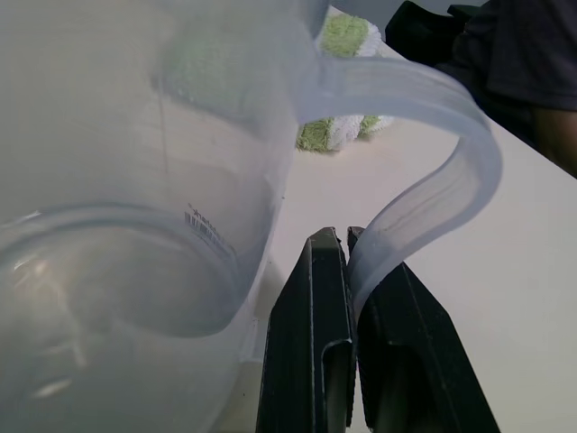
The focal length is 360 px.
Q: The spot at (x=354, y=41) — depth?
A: About 21.5 cm from the camera.
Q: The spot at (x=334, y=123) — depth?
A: About 18.6 cm from the camera.
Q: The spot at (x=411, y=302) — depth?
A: About 6.5 cm from the camera.
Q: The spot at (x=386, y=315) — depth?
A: About 6.3 cm from the camera.
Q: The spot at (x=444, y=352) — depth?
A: About 5.9 cm from the camera.
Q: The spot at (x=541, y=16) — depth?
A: About 43.6 cm from the camera.
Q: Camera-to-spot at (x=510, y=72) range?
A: It's about 48.1 cm away.
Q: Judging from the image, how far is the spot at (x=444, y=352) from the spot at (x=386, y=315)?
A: Roughly 1.1 cm in a straight line.
